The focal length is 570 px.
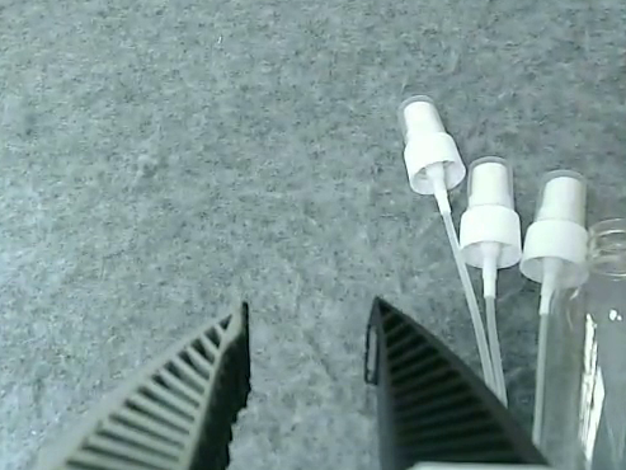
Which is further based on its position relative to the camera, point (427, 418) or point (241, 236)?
point (241, 236)

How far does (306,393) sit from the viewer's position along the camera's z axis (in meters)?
0.224

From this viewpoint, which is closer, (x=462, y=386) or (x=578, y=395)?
(x=462, y=386)

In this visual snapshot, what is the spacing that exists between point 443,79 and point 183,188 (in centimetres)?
14.4

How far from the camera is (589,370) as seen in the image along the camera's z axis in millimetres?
210

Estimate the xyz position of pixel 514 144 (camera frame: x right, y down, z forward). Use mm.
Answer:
(94, -42, 268)

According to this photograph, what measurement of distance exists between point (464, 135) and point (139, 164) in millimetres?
165

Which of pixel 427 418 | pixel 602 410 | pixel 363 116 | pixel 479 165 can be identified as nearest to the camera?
pixel 427 418

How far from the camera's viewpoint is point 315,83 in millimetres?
307

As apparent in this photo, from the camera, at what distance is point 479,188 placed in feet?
0.790

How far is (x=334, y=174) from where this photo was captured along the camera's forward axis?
27.5cm

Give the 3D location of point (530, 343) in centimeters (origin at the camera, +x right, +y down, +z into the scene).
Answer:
(8.3, 4.1, 22.1)

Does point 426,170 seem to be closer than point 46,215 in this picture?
Yes

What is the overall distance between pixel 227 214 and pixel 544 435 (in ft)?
0.528

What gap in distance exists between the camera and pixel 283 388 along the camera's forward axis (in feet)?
0.743

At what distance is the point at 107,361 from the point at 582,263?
0.195 metres

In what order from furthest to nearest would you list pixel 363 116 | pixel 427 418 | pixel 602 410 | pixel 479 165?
pixel 363 116 → pixel 479 165 → pixel 602 410 → pixel 427 418

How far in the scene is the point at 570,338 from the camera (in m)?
0.218

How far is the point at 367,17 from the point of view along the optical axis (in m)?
0.326

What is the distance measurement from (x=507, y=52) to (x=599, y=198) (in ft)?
0.314

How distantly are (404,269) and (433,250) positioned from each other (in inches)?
0.60

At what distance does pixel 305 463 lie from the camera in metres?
0.212

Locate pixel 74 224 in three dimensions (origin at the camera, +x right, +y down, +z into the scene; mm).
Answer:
(-119, -5, 285)
